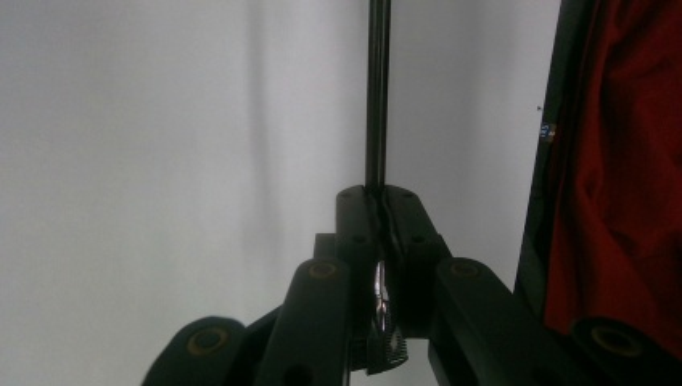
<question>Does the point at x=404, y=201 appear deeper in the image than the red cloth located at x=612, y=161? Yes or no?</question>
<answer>No</answer>
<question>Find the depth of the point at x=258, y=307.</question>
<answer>Approx. 16.6 cm</answer>
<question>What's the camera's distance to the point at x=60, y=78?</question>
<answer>Approx. 14.4 cm</answer>
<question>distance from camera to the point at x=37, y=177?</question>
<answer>Approx. 14.8 cm</answer>
